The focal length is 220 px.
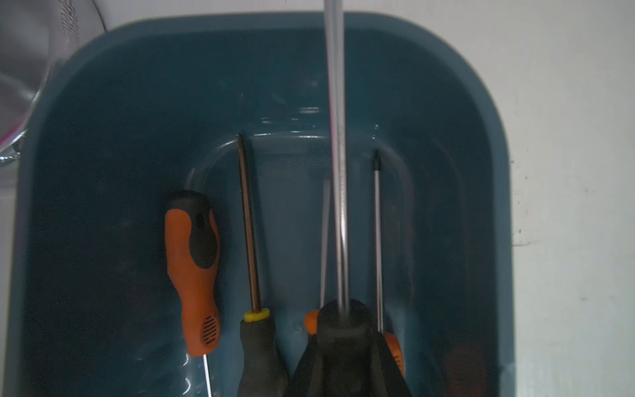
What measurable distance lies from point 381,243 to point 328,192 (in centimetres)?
4.2

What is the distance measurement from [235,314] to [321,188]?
9.0cm

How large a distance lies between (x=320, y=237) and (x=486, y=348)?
88mm

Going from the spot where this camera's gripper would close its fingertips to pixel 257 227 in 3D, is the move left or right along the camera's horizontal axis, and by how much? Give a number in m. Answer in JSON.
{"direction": "left", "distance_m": 0.047}

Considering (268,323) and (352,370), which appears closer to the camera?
(352,370)

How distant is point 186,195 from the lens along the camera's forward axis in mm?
119

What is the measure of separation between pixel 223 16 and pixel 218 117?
51 millimetres

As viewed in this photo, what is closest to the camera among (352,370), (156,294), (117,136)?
(352,370)

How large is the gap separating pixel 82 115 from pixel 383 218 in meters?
0.14

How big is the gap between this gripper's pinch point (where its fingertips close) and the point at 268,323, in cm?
4.6

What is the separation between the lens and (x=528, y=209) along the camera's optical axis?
0.442 ft

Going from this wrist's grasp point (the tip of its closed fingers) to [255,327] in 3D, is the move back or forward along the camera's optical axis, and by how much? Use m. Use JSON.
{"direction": "forward", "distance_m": 0.024}

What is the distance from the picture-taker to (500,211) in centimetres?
7.5

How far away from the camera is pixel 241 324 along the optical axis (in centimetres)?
12.1

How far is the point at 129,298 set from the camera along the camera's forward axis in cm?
10.7

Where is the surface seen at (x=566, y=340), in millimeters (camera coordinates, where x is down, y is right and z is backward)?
(72, 138, -131)

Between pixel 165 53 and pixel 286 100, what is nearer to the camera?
pixel 165 53

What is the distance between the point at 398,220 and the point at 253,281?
0.09 meters

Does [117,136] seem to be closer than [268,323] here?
Yes

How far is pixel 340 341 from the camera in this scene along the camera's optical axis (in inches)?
2.71

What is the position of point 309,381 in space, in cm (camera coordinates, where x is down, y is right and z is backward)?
(4.5, -0.7, -6.2)

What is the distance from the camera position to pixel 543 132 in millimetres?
136

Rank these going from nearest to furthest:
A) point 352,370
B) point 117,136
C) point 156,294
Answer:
point 352,370
point 117,136
point 156,294

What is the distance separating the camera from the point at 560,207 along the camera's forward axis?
13.4cm

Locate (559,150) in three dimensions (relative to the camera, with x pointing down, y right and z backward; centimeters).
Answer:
(-3.5, 13.7, -13.5)

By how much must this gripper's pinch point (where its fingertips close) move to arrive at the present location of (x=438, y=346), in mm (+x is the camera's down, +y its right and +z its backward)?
(15, 53, -19)

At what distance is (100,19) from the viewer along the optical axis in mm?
147
